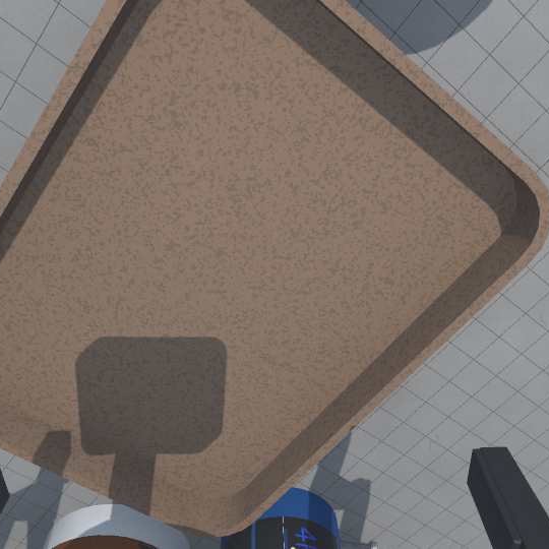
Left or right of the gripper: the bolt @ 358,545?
right
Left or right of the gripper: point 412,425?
right
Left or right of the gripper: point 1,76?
left
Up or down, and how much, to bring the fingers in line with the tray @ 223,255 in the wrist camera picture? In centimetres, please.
up 1.4
